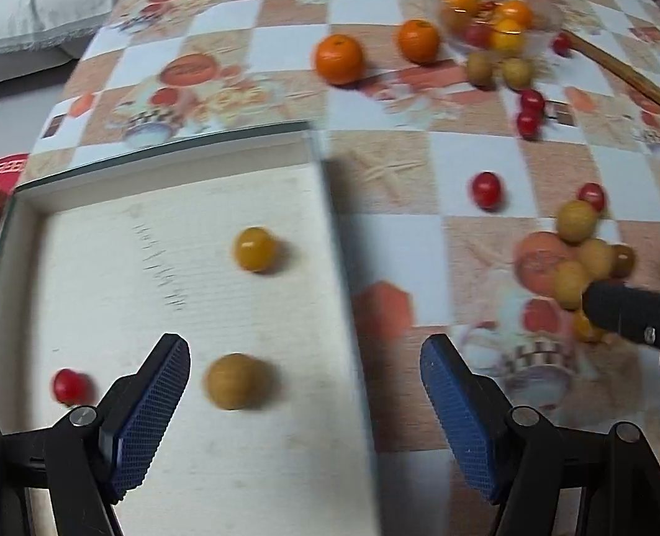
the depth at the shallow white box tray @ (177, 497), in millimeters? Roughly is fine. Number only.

155

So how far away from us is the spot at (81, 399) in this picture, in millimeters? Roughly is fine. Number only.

168

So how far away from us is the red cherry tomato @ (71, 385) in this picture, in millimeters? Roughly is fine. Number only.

162

